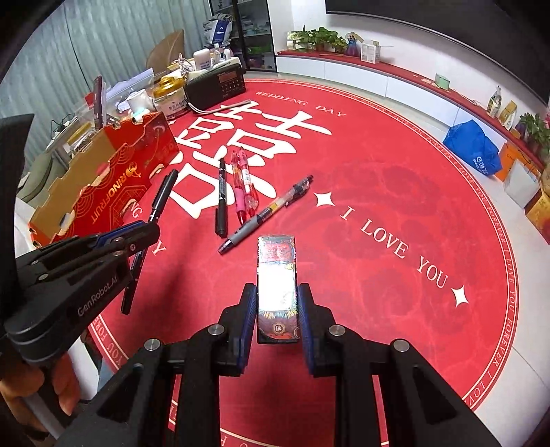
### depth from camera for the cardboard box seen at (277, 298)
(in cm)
11.4

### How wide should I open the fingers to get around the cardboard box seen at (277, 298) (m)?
0.022

